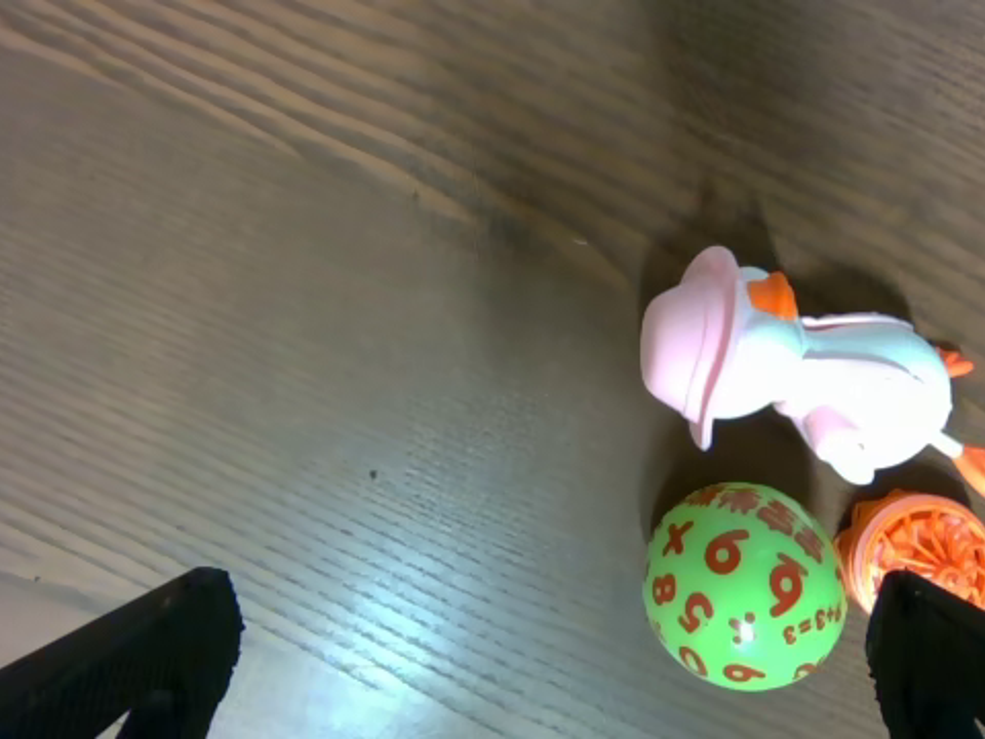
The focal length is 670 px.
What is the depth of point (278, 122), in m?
0.26
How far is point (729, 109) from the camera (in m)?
0.26
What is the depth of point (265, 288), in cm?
25.9
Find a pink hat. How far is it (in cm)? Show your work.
Location: (690, 335)
Endpoints: (670, 406), (711, 247)
Span in pixels = √((711 - 670)² + (406 - 247)²) = 164 px
True span ≈ 5.6 cm
Depth = focal length · true span / span in pixels = 670 · 5.6 / 164 = 22.9 cm
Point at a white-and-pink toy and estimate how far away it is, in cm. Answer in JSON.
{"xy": [846, 370], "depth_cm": 21.7}
